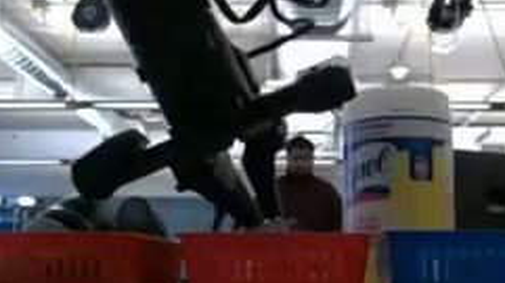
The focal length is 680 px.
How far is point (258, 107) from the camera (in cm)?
43.8
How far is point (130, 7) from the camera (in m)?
0.395
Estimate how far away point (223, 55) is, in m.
0.417
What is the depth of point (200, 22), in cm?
40.6
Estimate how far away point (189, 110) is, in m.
0.416
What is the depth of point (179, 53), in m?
0.403
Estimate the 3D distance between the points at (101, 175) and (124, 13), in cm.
10.1
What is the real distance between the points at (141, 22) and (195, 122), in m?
0.066
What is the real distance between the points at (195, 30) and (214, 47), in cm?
1.5
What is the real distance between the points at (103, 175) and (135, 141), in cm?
3.3
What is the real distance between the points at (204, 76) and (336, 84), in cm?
7.9
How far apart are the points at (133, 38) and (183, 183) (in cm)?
9.3
